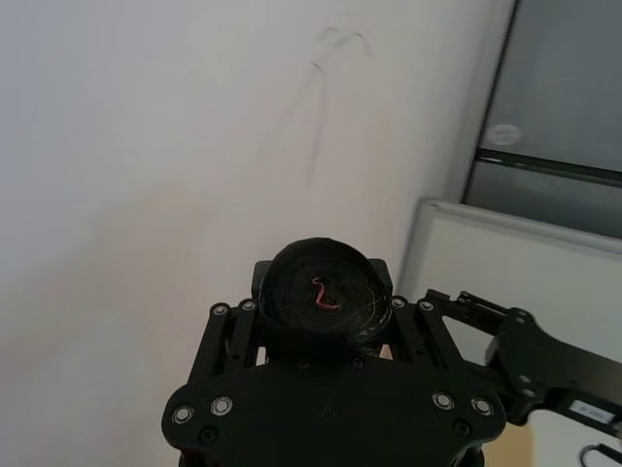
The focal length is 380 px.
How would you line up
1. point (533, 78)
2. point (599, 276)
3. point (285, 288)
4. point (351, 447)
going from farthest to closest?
point (533, 78), point (599, 276), point (285, 288), point (351, 447)

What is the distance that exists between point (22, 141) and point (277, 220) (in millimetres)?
194

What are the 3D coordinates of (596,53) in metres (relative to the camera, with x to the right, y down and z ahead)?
(0.579, -0.368, 0.767)

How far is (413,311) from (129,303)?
0.553 feet

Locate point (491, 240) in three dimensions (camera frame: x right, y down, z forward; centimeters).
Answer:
(31.8, 1.0, 66.9)

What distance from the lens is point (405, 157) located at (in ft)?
1.816

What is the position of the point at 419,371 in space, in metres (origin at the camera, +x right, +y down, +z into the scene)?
(0.034, 0.043, 0.120)

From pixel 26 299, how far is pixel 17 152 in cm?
6.9

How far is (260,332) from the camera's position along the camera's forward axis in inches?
5.64

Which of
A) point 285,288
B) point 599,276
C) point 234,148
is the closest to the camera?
point 285,288

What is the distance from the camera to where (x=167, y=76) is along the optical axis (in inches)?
7.67

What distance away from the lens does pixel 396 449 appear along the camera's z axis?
98 millimetres

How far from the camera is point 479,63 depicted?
75.0cm

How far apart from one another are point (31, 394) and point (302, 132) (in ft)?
0.794

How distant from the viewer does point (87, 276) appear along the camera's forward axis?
0.199m

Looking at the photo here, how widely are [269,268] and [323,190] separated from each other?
226 mm

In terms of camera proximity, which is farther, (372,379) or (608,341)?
(608,341)

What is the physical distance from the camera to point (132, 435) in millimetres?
268

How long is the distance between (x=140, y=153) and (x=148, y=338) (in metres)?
0.125

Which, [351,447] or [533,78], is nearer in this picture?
[351,447]

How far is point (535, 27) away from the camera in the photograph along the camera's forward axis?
2.637ft

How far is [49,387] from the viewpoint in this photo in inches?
7.94

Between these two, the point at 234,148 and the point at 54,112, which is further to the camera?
the point at 234,148
